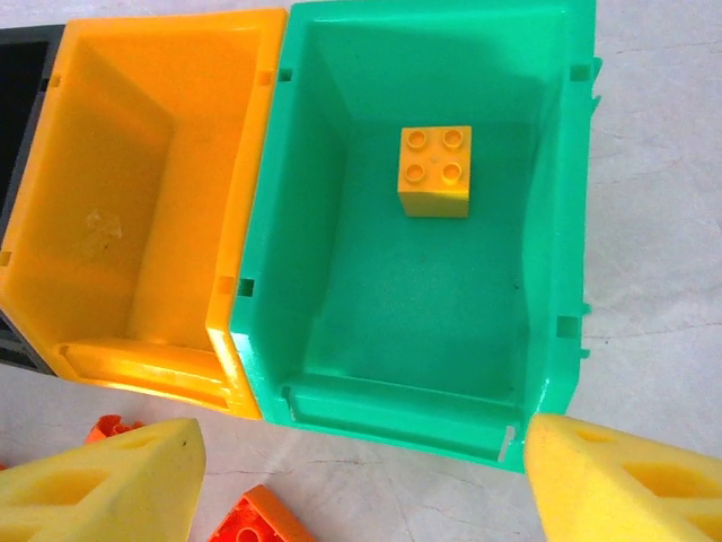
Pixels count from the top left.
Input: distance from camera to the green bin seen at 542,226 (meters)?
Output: 0.17 meters.
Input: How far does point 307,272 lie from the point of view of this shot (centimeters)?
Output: Estimated at 21 centimeters.
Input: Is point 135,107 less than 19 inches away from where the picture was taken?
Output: Yes.
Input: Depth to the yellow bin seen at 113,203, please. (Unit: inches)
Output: Somewhere near 10 inches.
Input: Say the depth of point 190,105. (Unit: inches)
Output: 10 inches from the camera.
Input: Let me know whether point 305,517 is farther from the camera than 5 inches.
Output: Yes.
